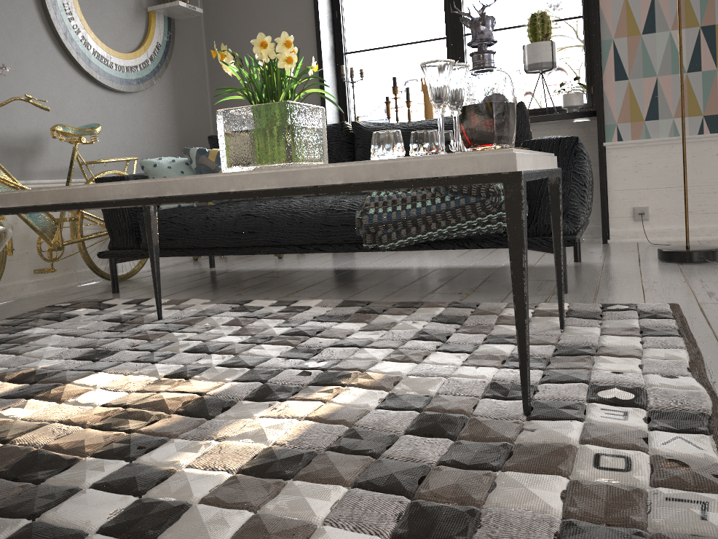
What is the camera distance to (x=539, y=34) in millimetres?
3791

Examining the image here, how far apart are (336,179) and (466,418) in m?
0.52

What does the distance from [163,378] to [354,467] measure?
0.76m

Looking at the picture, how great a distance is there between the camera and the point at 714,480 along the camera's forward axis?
0.90m

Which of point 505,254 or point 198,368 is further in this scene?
point 505,254

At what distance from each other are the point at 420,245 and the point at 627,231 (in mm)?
1839

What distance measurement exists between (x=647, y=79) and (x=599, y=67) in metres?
0.27

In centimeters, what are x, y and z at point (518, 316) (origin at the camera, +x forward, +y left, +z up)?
(117, -29, -8)

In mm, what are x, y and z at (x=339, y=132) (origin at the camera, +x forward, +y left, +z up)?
(3278, 99, 703)

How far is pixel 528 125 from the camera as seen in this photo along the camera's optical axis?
3.01m

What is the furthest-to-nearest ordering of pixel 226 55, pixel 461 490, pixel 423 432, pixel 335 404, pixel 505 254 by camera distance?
pixel 505 254 → pixel 226 55 → pixel 335 404 → pixel 423 432 → pixel 461 490

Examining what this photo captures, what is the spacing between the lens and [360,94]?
1446 inches

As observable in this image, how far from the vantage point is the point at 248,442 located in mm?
1170

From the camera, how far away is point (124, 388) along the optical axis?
156 cm

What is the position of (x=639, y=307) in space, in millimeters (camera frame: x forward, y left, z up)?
(2003, -867, -117)

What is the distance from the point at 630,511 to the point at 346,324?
1316 mm

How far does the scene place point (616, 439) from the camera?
104 centimetres

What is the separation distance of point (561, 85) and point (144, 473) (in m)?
3.57

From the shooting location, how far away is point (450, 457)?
105 centimetres

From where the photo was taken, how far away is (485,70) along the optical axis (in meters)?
1.63

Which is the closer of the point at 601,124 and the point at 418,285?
the point at 418,285

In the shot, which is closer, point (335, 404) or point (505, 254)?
point (335, 404)

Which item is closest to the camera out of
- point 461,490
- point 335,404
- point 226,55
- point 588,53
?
point 461,490
